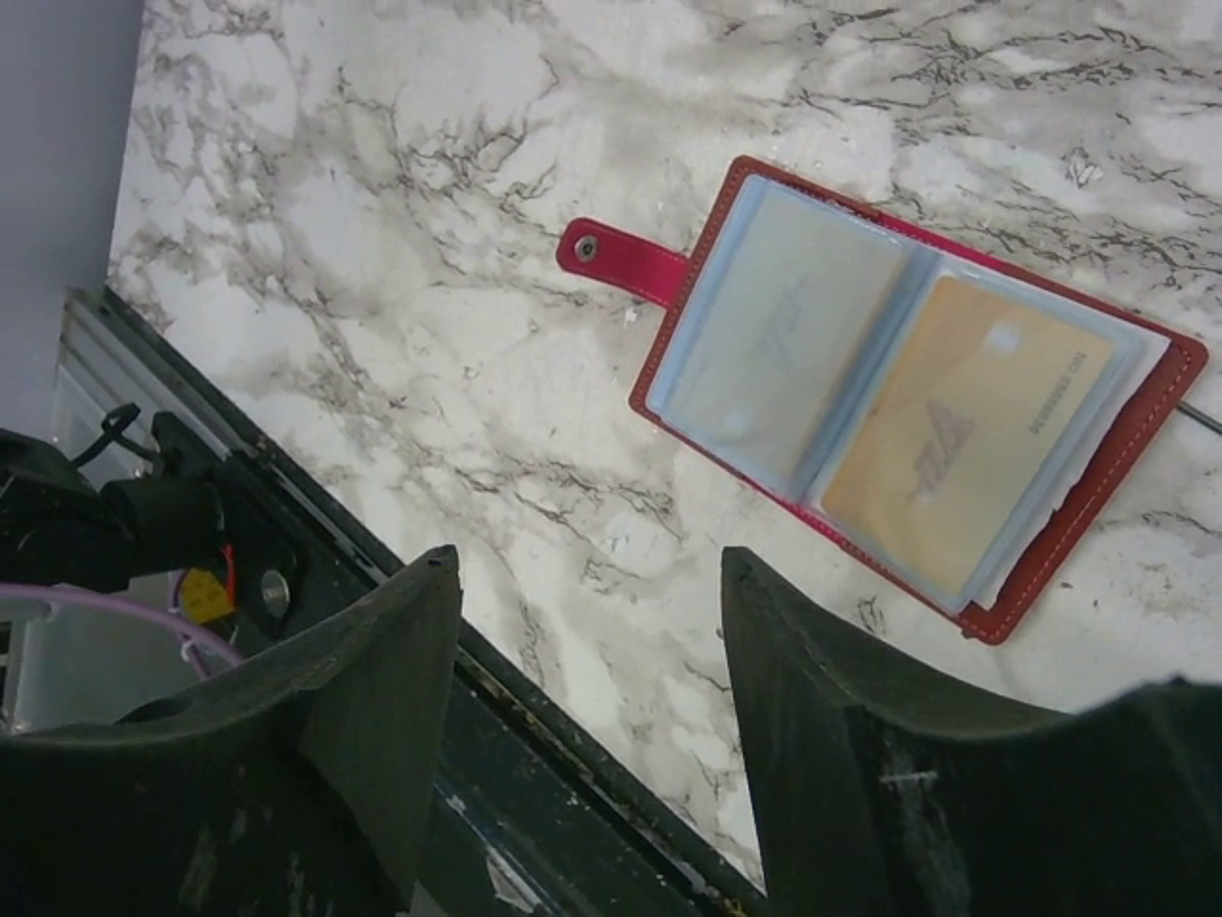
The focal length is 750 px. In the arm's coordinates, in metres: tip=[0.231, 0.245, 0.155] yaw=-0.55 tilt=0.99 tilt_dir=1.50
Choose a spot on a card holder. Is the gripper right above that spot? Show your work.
Card holder: at (940, 405)
Going straight down, the gripper lands at: (827, 507)
Offset right in the image ≈ 0.038 m
Offset up in the image ≈ 0.034 m
Image right, in the arm's axes = (cos(yaw), sin(yaw)) = (cos(-0.55), sin(-0.55)) = (0.853, -0.523)
Image up, in the arm's axes = (-sin(yaw), cos(yaw)) = (0.523, 0.853)
Move = offset right · image right + offset up · image up = 0.038 · (0.853, -0.523) + 0.034 · (0.523, 0.853) = (0.050, 0.009) m
New position = tip + move = (0.231, 0.245) + (0.050, 0.009) = (0.281, 0.254) m
Length of the move = √(0.050² + 0.009²) = 0.051 m
Lined up (within 0.02 m)? 0.051 ≥ 0.02, so no
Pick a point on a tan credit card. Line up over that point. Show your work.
Tan credit card: at (990, 377)
Going straight down, the gripper lands at: (827, 507)
Offset right in the image ≈ 0.052 m
Offset up in the image ≈ 0.041 m
Image right, in the arm's axes = (cos(yaw), sin(yaw)) = (cos(-0.55), sin(-0.55)) = (0.853, -0.523)
Image up, in the arm's axes = (-sin(yaw), cos(yaw)) = (0.523, 0.853)
Move = offset right · image right + offset up · image up = 0.052 · (0.853, -0.523) + 0.041 · (0.523, 0.853) = (0.066, 0.008) m
New position = tip + move = (0.231, 0.245) + (0.066, 0.008) = (0.297, 0.253) m
Length of the move = √(0.066² + 0.008²) = 0.066 m
Lined up to begin with (within 0.02 m)? 0.066 ≥ 0.02, so no
